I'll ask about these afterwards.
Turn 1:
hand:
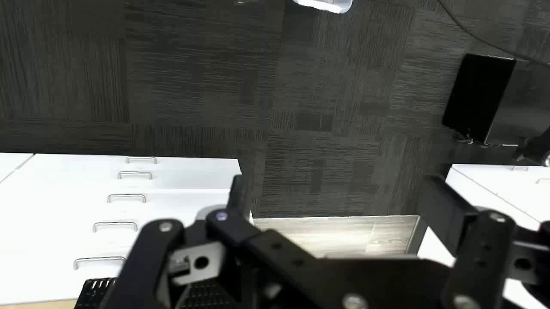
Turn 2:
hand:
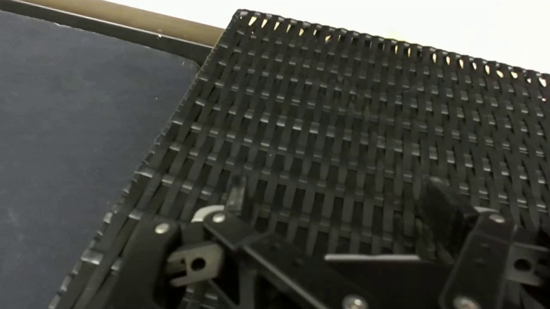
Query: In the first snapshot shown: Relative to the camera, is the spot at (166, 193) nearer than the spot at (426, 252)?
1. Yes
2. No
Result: 1. Yes
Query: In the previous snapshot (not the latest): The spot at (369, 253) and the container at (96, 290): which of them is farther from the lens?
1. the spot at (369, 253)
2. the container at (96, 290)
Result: 1. the spot at (369, 253)
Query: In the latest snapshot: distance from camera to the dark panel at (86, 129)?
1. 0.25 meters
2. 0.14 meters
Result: 1. 0.25 meters
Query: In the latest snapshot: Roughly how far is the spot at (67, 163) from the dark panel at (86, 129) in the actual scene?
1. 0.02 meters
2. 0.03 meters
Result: 2. 0.03 meters
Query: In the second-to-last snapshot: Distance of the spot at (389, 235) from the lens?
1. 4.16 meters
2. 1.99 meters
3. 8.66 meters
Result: 2. 1.99 meters
